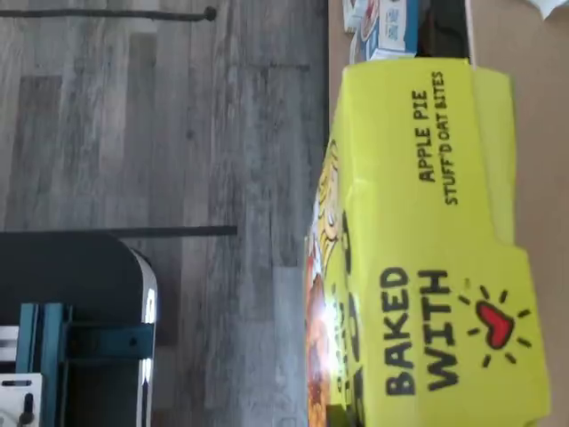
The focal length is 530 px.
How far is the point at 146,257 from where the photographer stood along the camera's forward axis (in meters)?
0.997

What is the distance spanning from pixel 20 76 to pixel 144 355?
740 millimetres

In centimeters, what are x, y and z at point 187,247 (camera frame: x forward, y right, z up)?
(100.8, -19.8, -4.6)

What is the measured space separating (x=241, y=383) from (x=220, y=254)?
23.6cm

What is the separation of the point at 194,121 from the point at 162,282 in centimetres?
32.6

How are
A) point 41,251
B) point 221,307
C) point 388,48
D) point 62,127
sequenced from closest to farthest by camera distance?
point 41,251 < point 388,48 < point 221,307 < point 62,127

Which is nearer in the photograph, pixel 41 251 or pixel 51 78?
pixel 41 251

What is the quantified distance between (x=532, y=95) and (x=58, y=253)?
1.850ft

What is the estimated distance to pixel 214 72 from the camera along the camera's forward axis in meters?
1.101

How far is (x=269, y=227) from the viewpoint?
1027mm

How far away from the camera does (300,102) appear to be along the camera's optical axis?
109.6 centimetres

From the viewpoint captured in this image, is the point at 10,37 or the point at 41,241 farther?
the point at 10,37

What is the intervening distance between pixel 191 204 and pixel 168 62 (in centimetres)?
30.6

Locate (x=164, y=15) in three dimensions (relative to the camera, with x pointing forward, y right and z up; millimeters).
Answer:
(1129, -266, 434)

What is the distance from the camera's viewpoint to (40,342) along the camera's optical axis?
1.905 feet

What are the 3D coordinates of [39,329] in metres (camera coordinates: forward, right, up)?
(0.584, -0.273, -0.115)

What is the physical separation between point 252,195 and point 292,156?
11.3cm

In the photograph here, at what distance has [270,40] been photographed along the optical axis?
1.127 meters

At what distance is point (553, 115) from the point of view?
0.313 metres

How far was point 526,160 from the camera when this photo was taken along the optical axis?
0.998ft

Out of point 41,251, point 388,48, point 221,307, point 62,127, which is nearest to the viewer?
point 41,251

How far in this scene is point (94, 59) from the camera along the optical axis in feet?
3.597
